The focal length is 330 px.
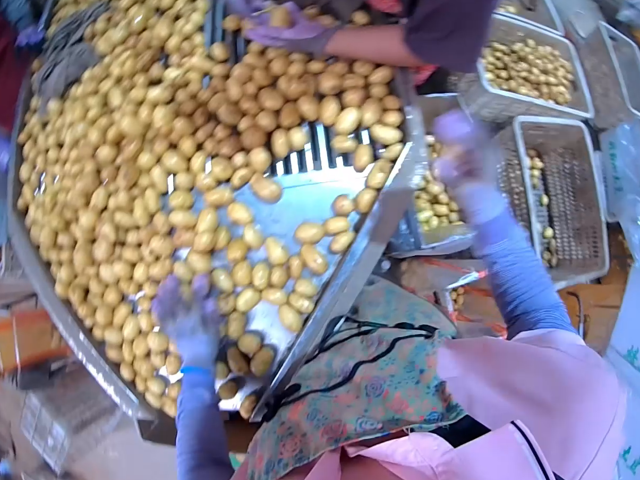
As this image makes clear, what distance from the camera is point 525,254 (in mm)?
371

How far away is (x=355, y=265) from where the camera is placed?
553 mm

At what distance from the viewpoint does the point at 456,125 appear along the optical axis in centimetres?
31.3

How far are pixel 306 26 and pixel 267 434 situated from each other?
24.60 inches

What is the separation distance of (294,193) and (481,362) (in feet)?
1.420

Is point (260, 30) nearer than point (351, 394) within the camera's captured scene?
No

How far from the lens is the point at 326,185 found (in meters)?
0.586

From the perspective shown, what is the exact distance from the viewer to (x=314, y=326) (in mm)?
558

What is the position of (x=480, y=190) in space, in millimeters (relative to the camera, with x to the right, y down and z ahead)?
(192, -58, 353)

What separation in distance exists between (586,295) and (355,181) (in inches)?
38.35

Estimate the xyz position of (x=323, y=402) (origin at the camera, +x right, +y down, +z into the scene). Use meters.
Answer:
(0.003, 0.162, 0.296)

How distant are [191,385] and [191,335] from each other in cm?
9.7

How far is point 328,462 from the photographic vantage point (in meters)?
0.217

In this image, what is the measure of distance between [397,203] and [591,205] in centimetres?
88.3

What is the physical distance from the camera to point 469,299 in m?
1.175

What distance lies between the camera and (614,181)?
3.609 ft

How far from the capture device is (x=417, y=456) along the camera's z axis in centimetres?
18.7

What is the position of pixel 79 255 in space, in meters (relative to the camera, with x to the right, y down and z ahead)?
(-0.506, 0.037, 0.549)

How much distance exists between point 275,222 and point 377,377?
0.370 metres

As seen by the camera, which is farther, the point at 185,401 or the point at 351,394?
the point at 185,401
